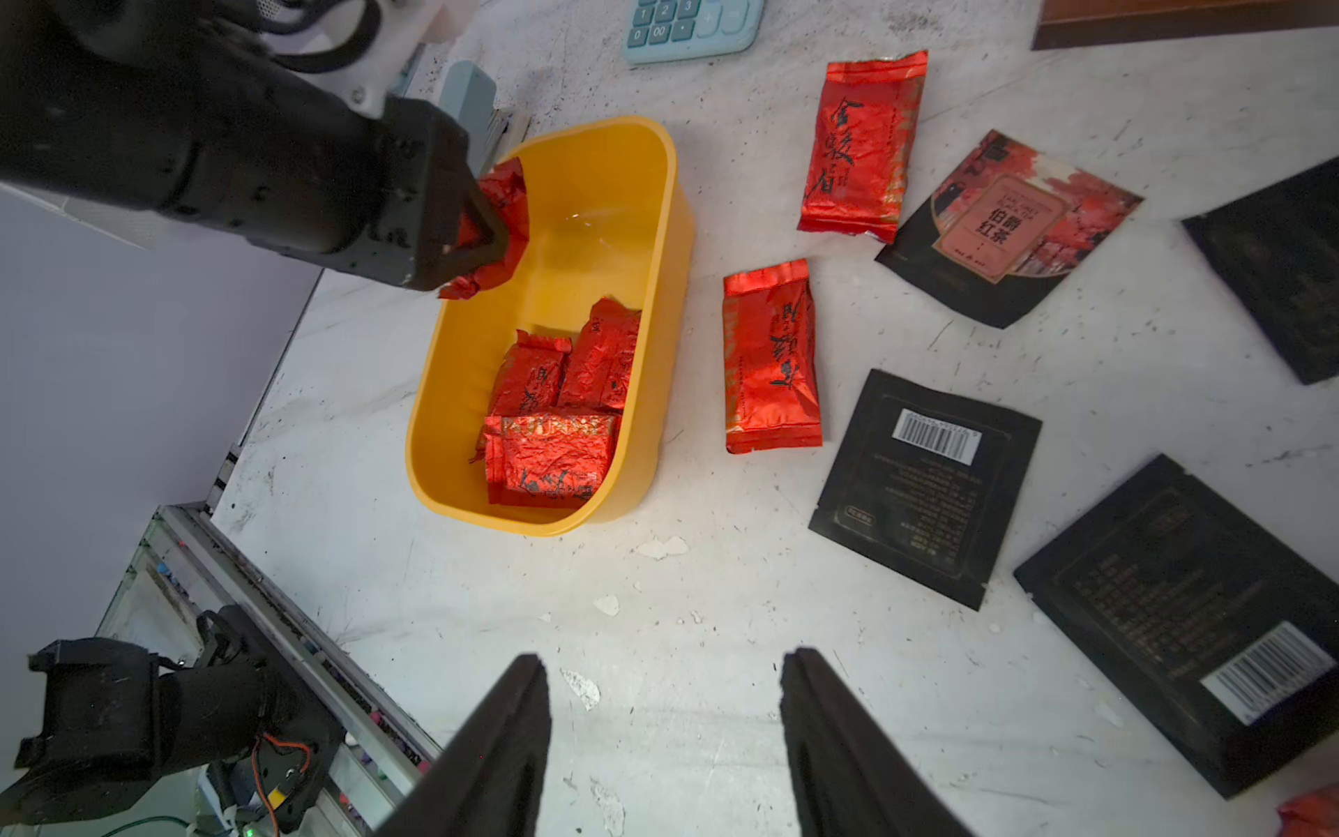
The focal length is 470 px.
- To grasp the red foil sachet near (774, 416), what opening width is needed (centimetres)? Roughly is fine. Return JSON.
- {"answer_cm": 5}
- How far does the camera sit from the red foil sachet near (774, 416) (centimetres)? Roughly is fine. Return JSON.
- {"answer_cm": 26}
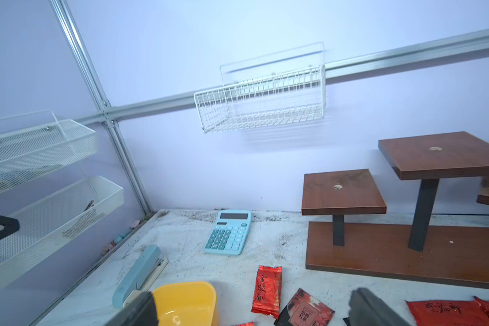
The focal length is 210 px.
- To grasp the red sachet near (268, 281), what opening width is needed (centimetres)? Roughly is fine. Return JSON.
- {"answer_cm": 5}
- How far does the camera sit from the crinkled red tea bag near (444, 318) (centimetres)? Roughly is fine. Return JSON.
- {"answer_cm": 34}
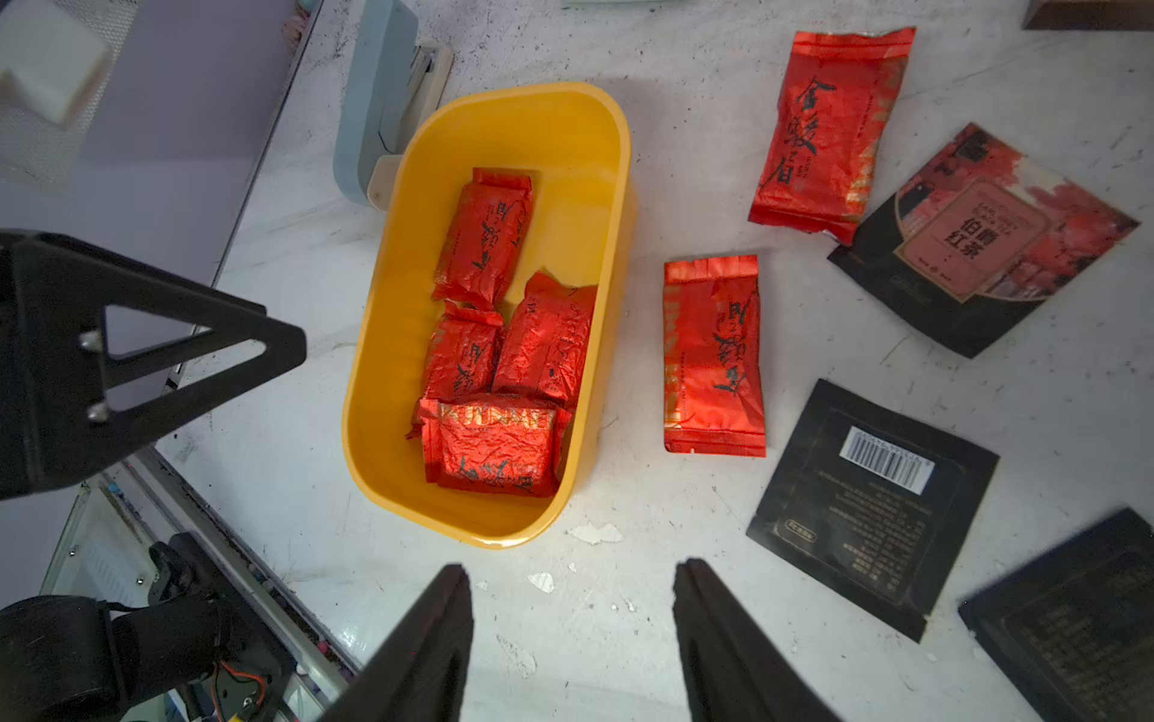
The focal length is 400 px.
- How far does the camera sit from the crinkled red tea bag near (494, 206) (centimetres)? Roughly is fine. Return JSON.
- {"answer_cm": 29}
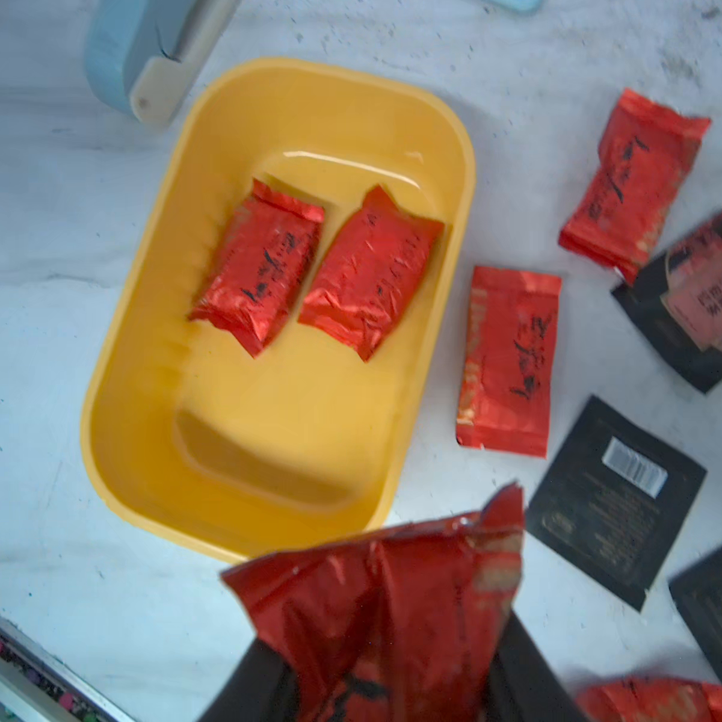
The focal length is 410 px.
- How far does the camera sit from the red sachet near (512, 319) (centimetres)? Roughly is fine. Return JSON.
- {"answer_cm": 25}
